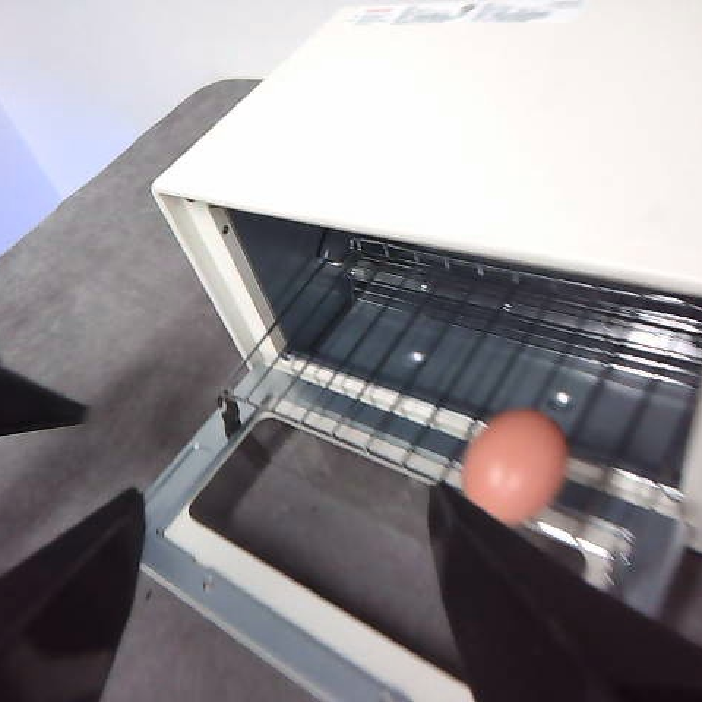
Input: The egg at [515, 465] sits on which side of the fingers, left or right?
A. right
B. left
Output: A.
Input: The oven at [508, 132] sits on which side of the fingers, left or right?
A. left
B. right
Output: B.
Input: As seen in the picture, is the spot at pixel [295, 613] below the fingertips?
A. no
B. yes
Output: B.
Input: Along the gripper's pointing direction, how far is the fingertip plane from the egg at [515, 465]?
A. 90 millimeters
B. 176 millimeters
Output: B.
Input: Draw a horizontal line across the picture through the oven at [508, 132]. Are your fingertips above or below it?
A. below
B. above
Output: A.
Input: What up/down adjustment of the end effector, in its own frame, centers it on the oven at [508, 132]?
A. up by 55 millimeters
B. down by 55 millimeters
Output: A.
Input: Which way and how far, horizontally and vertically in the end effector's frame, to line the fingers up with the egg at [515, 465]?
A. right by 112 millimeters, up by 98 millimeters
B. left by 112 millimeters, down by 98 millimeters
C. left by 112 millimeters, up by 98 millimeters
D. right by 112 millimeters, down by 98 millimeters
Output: D.
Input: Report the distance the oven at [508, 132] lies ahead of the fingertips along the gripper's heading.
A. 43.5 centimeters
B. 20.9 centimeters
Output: B.
